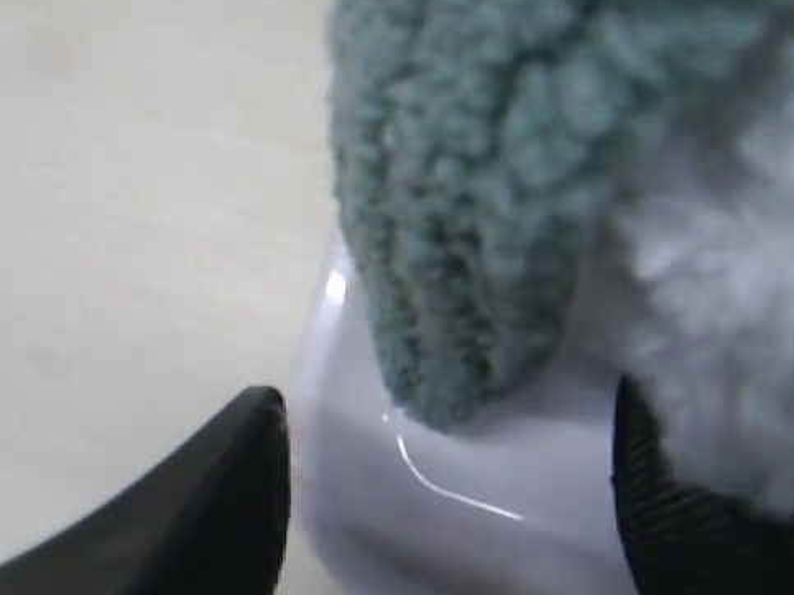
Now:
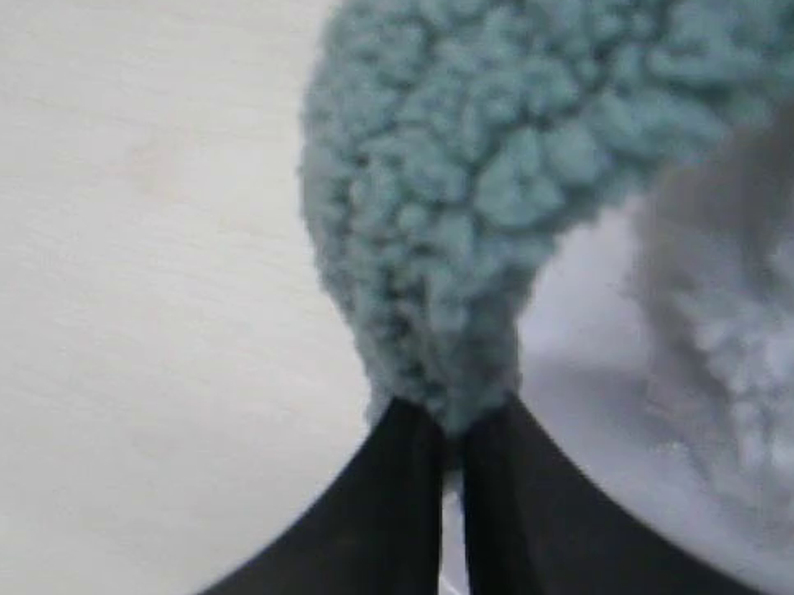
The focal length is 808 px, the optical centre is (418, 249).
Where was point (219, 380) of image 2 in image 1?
[138, 290]
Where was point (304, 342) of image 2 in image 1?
[234, 245]
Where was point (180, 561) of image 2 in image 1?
[97, 491]
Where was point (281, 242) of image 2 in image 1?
[206, 131]
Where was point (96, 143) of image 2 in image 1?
out of view
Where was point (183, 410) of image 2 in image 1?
[98, 324]
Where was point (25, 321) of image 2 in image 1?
out of view
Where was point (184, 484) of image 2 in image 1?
[101, 406]
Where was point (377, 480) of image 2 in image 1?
on the gripper
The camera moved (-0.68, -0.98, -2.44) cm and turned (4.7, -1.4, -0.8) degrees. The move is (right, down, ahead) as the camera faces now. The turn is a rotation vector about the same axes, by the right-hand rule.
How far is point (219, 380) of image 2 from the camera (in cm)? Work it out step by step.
Match in image 1: (138, 290)
Lens distortion: small
Corrected for the turn = (138, 290) rotated by (-4.7, 1.4, 0.8) degrees = (157, 352)
Shift in x = 157 − 219 = -62 px
Pixels from centre = 157 − 418 = -261 px
Depth = (focal length × move right − pixels from centre × move ahead) ÷ shift = (808 × (-0.68) − (-261) × (-2.44)) ÷ (-62) = (-549.44 − 636.84) ÷ (-62) = -1186.28 ÷ (-62) = 19.1 cm
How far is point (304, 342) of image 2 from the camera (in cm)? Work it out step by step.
Match in image 1: (234, 245)
Lens distortion: small
Corrected for the turn = (234, 245) rotated by (-4.7, 1.4, 0.8) degrees = (254, 309)
Shift in x = 254 − 304 = -50 px
Pixels from centre = 254 − 418 = -164 px
Depth = (focal length × move right − pixels from centre × move ahead) ÷ shift = (808 × (-0.68) − (-164) × (-2.44)) ÷ (-50) = (-549.44 − 400.16) ÷ (-50) = -949.6 ÷ (-50) = 19.0 cm
